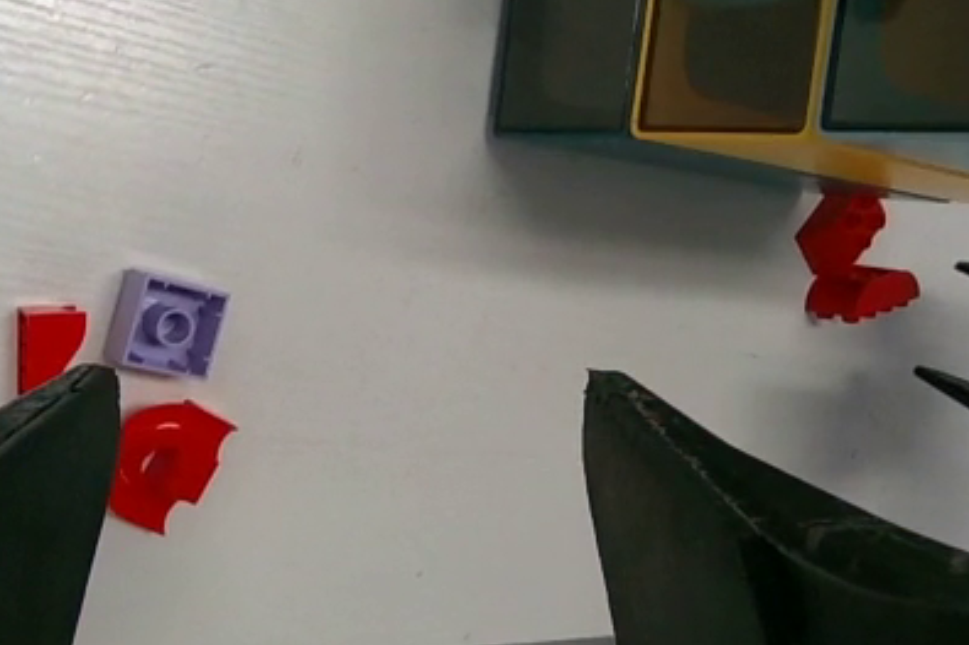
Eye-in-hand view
Is the purple plate at x=168, y=324 positioned left of the gripper? Return a boolean.
True
Quick one: is the gripper right or left of the red chip at x=50, y=342 in the frame?
Right.
Would a leftward move of the gripper carry it away from the red half-round at x=168, y=462? Return a boolean.
False
In the image, should the red chip at x=50, y=342 move up or down to reach the red half-round at x=168, y=462?
Down.
